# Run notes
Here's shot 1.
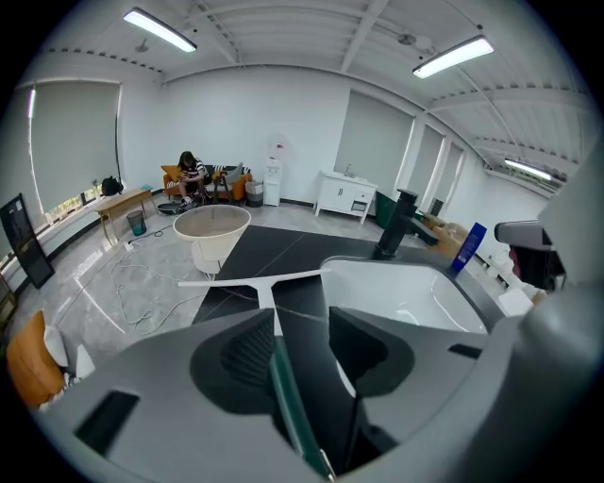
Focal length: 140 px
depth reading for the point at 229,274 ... 22.2 cm.
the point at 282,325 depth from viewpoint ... 16.2 cm.
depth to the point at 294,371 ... 11.8 cm.
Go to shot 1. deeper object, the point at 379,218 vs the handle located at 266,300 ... The point at 379,218.
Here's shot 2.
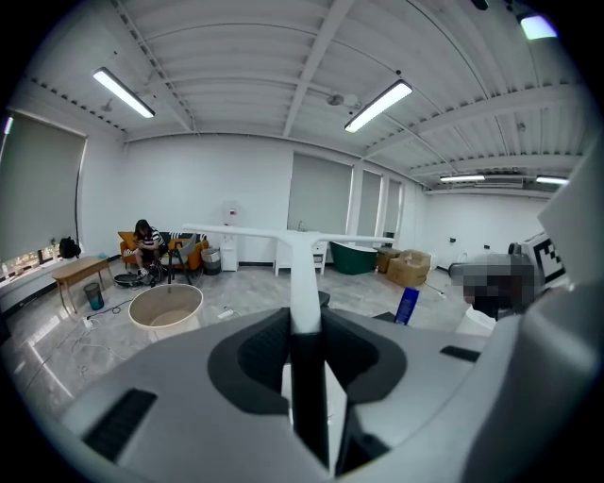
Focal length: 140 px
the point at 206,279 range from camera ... 200.4 cm.
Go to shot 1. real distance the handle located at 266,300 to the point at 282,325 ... 3.8 cm.
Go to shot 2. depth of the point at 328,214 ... 322.5 cm.
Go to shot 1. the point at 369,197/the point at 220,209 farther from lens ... The point at 369,197.
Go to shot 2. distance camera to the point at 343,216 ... 334.6 cm.
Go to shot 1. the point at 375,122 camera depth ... 209.7 cm.
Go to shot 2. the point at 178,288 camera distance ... 103.0 cm.
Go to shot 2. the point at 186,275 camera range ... 157.9 cm.
